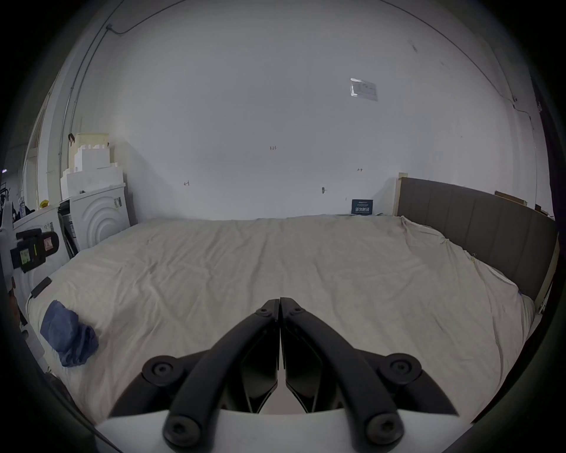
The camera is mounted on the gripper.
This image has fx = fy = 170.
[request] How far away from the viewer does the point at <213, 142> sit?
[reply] around 1.000 m
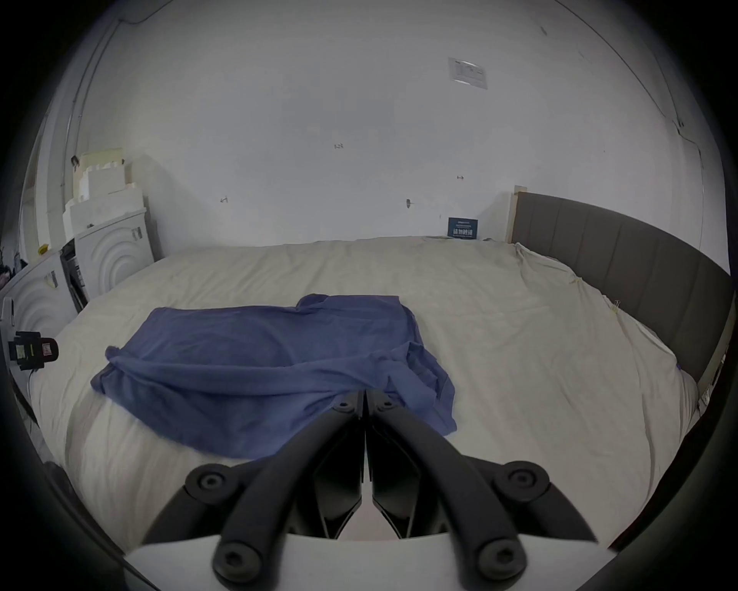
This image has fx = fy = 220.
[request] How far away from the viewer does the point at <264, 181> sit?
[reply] around 0.928 m
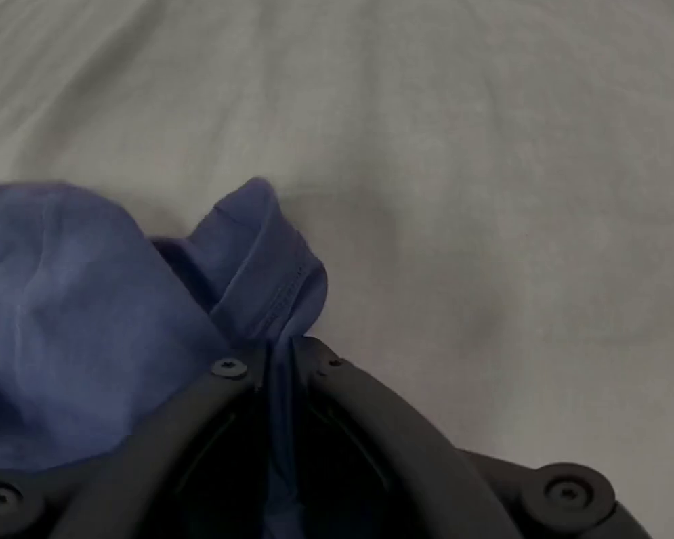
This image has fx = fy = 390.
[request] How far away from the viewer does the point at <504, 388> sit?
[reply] around 0.134 m
